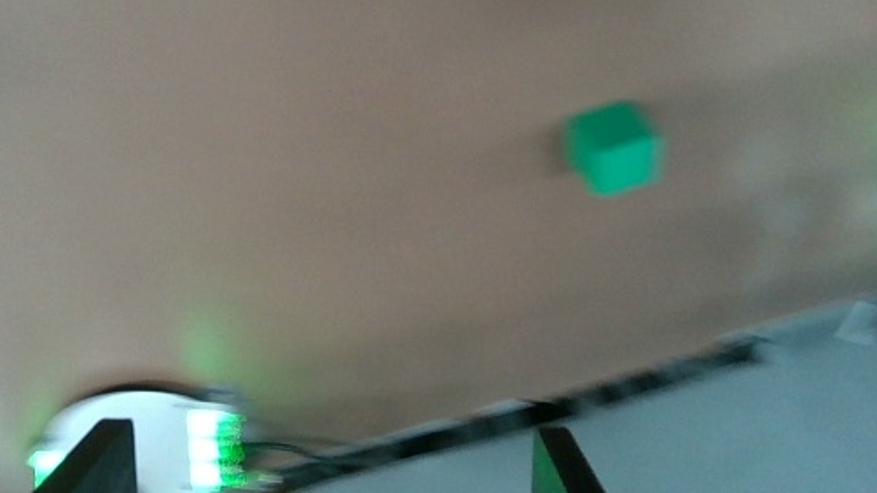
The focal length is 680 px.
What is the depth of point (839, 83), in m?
0.60
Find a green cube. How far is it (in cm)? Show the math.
Location: (614, 145)
Edges: (570, 164), (657, 134)
Apparent size = √((657 − 570)² + (164 − 134)²) = 92 px
True size ≈ 7.4 cm
Distance from the camera = focal length × true size ÷ apparent size = 680 × 7.4 ÷ 92 = 54.7 cm
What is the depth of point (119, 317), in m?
0.57
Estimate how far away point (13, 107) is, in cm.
42.2
